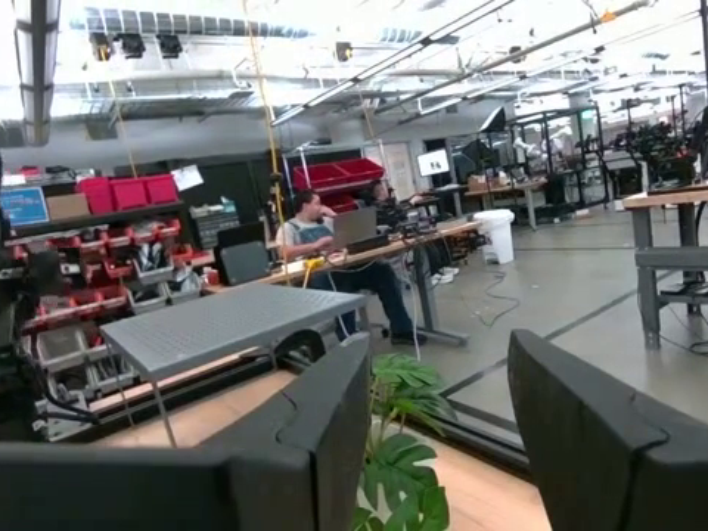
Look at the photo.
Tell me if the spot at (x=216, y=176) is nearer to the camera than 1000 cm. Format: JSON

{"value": true}

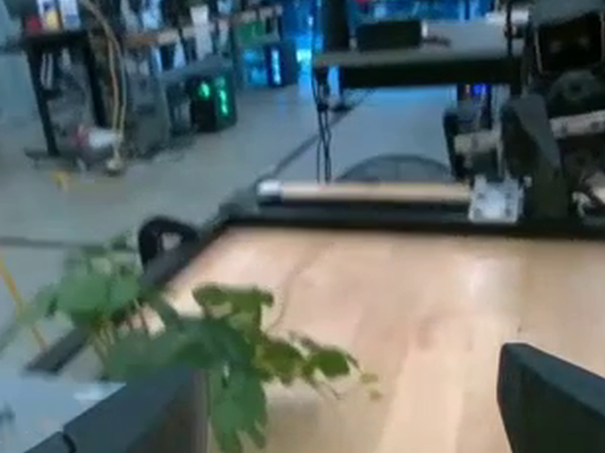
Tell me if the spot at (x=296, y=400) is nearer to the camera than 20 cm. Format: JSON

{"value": false}

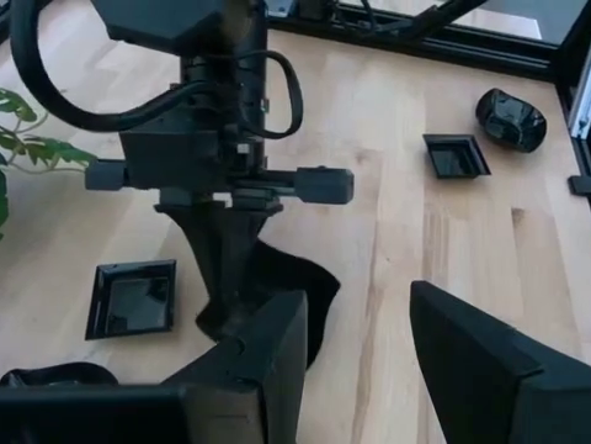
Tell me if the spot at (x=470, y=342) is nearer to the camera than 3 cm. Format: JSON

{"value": false}

